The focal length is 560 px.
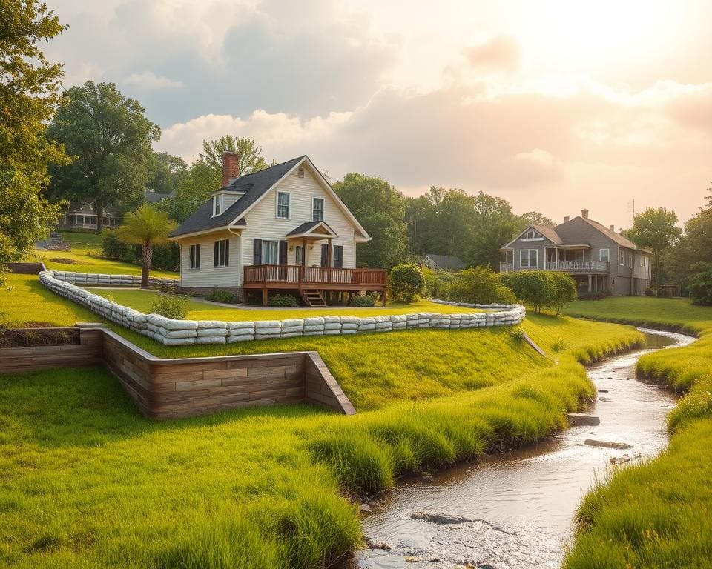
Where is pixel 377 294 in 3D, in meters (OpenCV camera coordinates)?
(1.16, 0.55, 30.70)

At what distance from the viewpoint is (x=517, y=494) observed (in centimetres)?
864

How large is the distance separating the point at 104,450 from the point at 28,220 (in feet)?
18.7

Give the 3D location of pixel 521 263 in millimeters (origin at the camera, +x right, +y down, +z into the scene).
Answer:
(17133, -2185, 57688)

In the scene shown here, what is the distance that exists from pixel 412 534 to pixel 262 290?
2035 centimetres

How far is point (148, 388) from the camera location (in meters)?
10.2

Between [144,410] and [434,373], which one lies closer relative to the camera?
[144,410]

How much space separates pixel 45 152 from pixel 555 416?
1344 cm

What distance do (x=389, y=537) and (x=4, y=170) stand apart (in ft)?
35.6

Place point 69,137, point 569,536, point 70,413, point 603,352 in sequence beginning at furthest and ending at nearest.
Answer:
point 69,137
point 603,352
point 70,413
point 569,536

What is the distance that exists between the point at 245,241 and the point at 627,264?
1778 inches

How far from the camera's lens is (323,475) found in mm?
8039

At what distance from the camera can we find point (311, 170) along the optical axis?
1139 inches

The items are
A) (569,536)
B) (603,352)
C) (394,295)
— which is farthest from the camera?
(394,295)

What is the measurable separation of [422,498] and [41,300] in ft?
51.8

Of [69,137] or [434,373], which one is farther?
[69,137]

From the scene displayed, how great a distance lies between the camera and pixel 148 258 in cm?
3094

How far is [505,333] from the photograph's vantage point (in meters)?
19.6

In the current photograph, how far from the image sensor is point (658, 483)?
7.29 meters

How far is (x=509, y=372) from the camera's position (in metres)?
16.7

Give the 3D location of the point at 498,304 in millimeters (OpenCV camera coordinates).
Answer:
(6958, 963, 27344)

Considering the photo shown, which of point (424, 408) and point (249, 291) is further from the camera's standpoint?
point (249, 291)

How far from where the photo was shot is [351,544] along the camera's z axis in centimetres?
685
